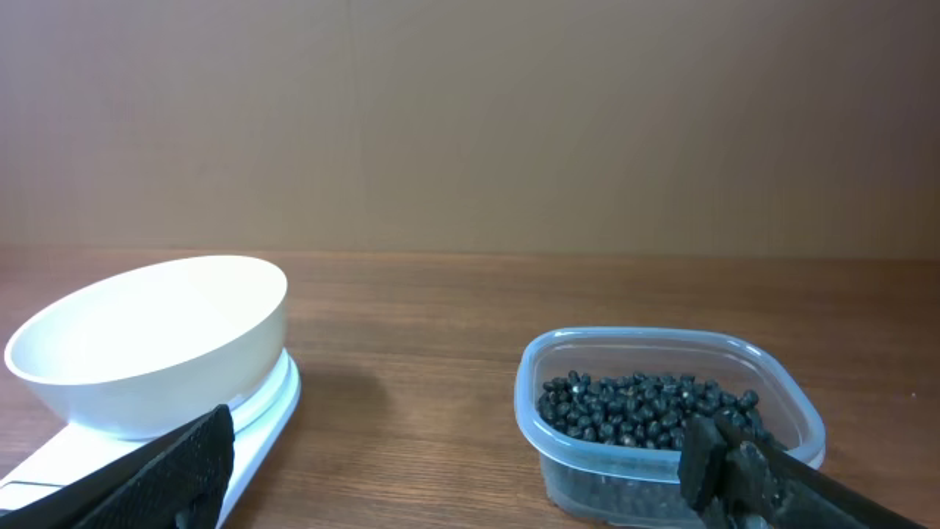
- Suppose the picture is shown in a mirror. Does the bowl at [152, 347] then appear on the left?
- no
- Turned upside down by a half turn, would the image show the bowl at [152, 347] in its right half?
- yes
